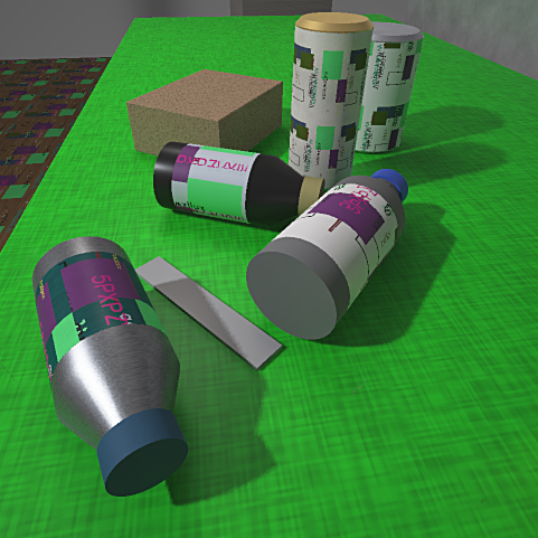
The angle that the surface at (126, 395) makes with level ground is 28°.
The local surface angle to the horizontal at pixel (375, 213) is 35°.
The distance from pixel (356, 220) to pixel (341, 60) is 12 cm.
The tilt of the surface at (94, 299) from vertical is 88°.
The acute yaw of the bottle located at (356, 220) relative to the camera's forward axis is 34°.
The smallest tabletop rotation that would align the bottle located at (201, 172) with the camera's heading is 74°.
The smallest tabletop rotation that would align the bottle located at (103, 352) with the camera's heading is 31°.
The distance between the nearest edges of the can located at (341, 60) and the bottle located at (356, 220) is 2 cm.
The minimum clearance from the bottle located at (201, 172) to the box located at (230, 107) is 4 cm.
